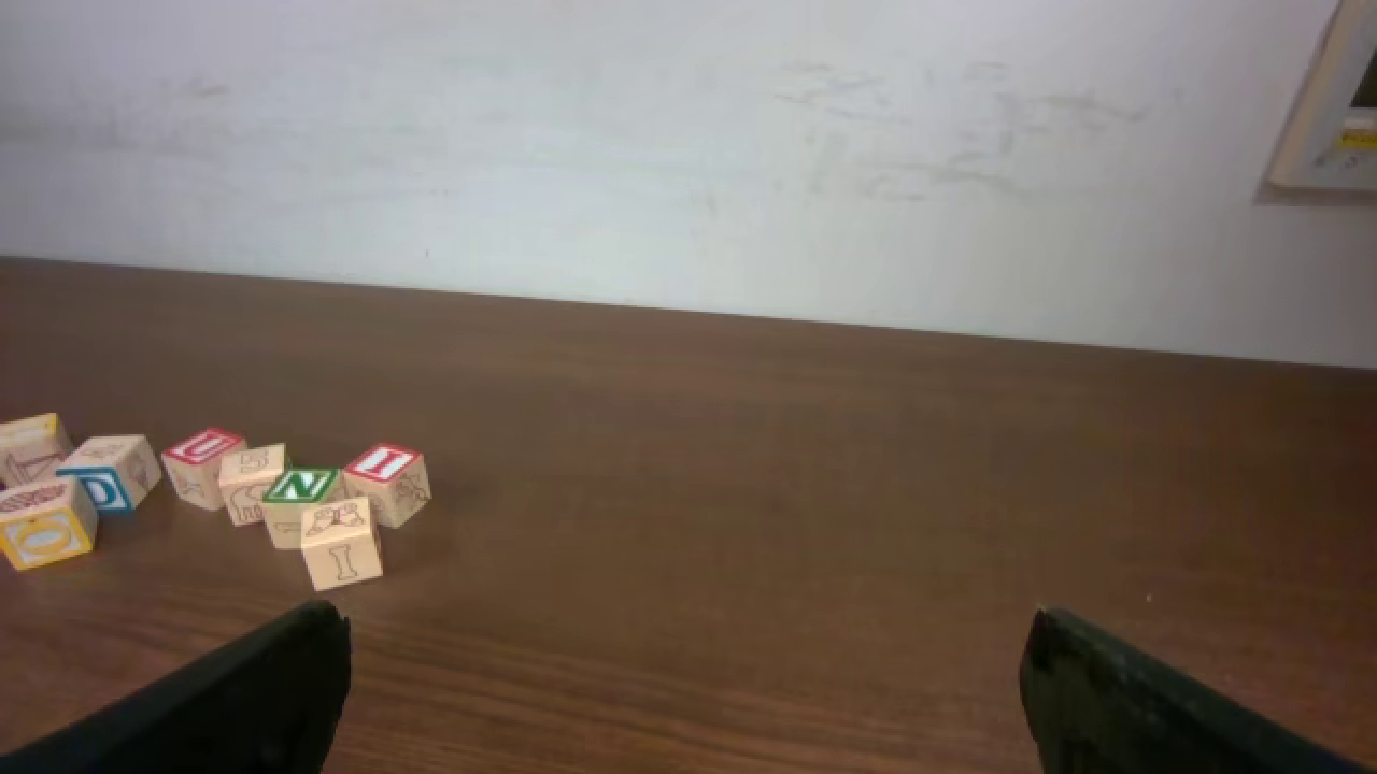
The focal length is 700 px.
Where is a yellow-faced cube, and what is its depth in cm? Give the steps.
Pixel: (50, 519)
Opposite edges: (35, 482), (57, 560)
Span in the image = √((57 − 35)² + (560 − 482)²) = 81 px
Real span ≈ 4.1 cm
Depth = focal length × real span / span in the image = 700 × 4.1 / 81 = 35.4 cm
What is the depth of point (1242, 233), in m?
0.54
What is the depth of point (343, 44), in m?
0.58
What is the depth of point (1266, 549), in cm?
37.4
